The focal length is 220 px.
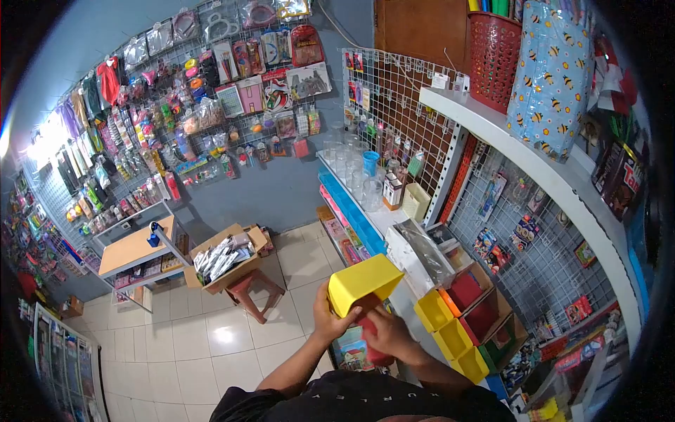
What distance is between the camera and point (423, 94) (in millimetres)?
460

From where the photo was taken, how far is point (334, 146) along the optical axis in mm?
1376

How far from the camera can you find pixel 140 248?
1005 millimetres

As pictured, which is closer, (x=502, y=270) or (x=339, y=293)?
(x=339, y=293)

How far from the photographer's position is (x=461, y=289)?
0.848 metres

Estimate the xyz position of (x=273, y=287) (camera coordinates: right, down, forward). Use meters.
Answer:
(-0.455, 0.584, 1.618)

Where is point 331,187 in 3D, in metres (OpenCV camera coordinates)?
(0.007, -0.185, 1.475)

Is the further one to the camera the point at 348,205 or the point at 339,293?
the point at 348,205

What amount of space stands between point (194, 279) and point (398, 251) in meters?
1.093

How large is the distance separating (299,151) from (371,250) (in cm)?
83.6

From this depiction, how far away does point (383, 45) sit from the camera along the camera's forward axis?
3.349 feet

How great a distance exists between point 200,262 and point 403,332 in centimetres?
115.9

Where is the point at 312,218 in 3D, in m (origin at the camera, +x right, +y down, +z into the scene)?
(-0.174, 0.038, 2.113)

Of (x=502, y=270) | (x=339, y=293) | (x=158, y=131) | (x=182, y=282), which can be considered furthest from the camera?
(x=182, y=282)

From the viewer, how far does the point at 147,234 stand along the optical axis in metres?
1.025

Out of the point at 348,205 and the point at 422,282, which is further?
the point at 348,205

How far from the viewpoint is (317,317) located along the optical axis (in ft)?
1.375

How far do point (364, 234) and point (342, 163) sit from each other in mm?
424

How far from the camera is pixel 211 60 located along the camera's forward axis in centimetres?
82.0

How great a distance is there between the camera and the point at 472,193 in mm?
845

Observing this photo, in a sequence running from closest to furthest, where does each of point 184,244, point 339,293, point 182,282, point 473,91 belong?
1. point 339,293
2. point 473,91
3. point 184,244
4. point 182,282

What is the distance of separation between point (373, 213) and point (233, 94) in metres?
1.046

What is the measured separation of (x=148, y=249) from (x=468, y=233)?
1892 millimetres
